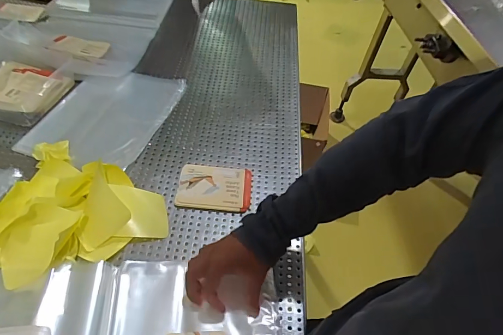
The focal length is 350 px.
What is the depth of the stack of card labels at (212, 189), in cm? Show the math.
Endpoints: (178, 185), (251, 192)
Physical size ~ 13.5 cm
Size in the image = sqrt((251 - 178)**2 + (192 - 185)**2) = 73 px
Distance from the camera = focal length * physical size / size in the image = 350 * 13.5 / 73 = 64.7 cm
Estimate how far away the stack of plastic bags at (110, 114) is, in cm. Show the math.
Endpoints: (12, 149), (185, 81)
Physical size ~ 39.6 cm
Size in the image = sqrt((185 - 12)**2 + (149 - 81)**2) = 186 px
Distance from the camera = focal length * physical size / size in the image = 350 * 39.6 / 186 = 74.5 cm
